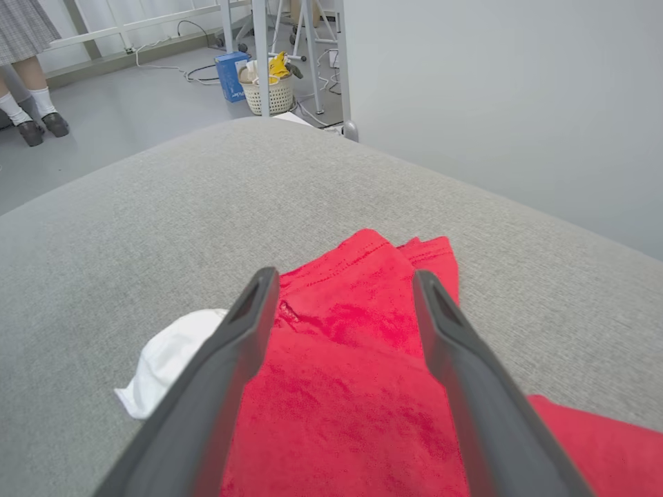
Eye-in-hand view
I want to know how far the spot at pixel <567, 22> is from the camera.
about 383 millimeters
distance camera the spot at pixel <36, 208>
about 416 millimeters
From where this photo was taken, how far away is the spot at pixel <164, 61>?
about 2749 millimeters
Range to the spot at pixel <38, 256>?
about 337 millimeters
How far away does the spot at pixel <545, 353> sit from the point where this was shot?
about 200 millimeters
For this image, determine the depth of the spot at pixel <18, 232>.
about 380 millimeters
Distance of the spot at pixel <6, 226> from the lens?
about 396 millimeters
